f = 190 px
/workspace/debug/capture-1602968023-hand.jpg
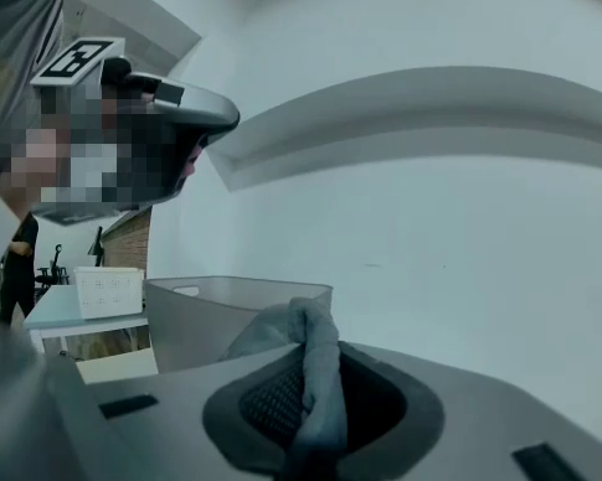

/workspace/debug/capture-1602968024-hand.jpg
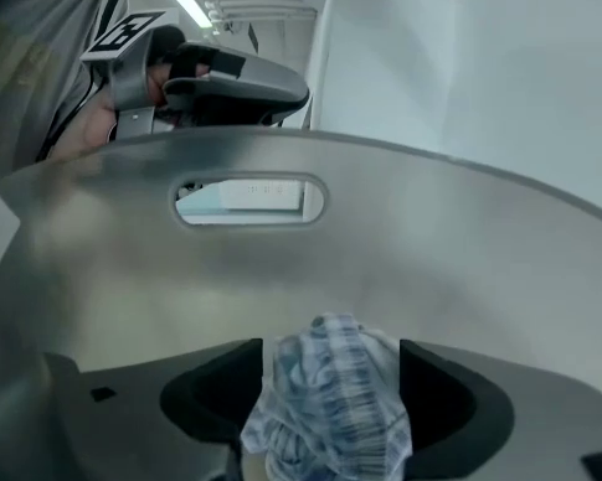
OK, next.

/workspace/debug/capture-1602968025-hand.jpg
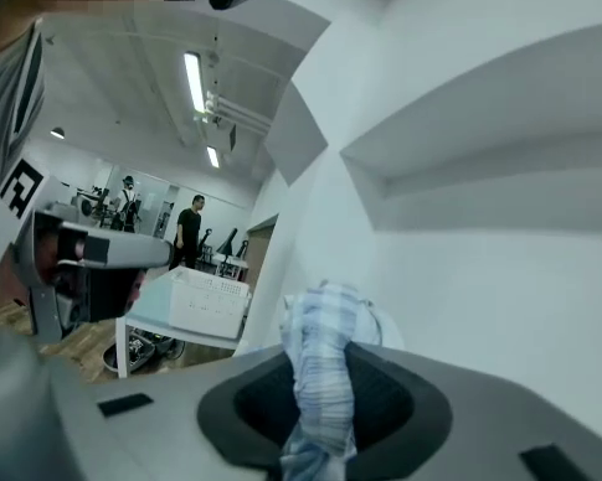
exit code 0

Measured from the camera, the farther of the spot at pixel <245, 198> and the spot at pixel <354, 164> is the spot at pixel <245, 198>.
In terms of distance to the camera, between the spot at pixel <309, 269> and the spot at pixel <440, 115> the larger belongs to the spot at pixel <309, 269>.
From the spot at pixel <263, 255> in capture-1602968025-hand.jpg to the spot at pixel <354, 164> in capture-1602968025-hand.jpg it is 167.6 cm.
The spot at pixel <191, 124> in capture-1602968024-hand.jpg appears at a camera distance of 14.5 cm.
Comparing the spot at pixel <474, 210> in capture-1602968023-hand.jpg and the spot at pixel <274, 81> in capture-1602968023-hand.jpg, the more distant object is the spot at pixel <274, 81> in capture-1602968023-hand.jpg.
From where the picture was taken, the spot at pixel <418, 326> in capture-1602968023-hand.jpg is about 37.5 cm away.
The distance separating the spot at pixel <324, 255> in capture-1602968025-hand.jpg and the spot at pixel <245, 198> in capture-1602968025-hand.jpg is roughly 503.7 cm.
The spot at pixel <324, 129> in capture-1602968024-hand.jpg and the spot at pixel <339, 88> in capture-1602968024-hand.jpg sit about 5.8 cm from each other.
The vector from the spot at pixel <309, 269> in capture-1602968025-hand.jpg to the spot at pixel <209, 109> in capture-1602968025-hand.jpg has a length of 300.2 cm.
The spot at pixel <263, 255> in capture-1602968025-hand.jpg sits 199.1 cm from the camera.
